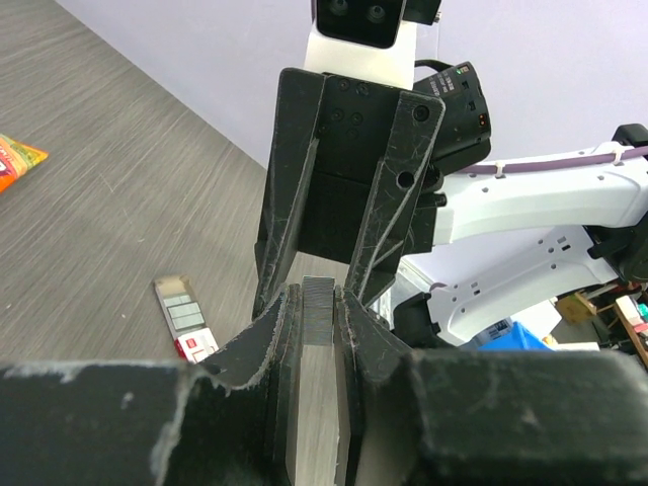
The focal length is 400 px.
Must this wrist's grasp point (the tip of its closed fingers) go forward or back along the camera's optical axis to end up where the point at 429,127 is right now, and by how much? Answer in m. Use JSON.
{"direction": "forward", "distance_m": 0.036}

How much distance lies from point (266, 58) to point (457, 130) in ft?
1.483

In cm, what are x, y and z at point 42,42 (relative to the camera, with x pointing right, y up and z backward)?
(-36.3, 26.0, -50.4)

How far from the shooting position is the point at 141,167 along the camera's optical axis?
0.504m

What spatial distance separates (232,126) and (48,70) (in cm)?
27.1

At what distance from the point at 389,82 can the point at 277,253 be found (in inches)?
4.26

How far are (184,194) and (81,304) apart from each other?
0.208 meters

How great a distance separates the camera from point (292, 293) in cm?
13.1

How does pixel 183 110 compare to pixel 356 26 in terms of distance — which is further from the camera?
pixel 183 110

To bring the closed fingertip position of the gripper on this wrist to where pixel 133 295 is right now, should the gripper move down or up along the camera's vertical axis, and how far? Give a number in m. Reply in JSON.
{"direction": "down", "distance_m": 0.033}

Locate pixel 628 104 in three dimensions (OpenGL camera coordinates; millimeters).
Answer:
(462, 214, -599)

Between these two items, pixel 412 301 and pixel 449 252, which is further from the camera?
pixel 449 252

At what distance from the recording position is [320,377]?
0.520 metres

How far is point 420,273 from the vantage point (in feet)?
2.813

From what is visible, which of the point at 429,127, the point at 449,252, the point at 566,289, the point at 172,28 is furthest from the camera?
the point at 449,252

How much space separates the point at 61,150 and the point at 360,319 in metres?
0.468

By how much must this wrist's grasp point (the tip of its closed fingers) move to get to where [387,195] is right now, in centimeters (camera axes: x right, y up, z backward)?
(3.2, 4.1, -3.4)

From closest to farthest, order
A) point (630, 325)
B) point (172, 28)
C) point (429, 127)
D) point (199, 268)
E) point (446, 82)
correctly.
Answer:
1. point (429, 127)
2. point (446, 82)
3. point (199, 268)
4. point (172, 28)
5. point (630, 325)

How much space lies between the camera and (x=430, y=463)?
0.031 m

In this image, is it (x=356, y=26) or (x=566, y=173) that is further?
(x=566, y=173)

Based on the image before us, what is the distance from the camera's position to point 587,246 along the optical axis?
382 millimetres

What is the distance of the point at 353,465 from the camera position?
0.074 meters

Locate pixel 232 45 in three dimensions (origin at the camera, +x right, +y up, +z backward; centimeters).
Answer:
(-14.4, 31.1, -61.4)

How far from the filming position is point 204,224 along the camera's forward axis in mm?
524

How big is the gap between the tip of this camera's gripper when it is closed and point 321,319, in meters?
0.011

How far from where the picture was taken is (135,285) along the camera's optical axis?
0.413 meters

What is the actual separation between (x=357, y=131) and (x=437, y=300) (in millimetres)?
343
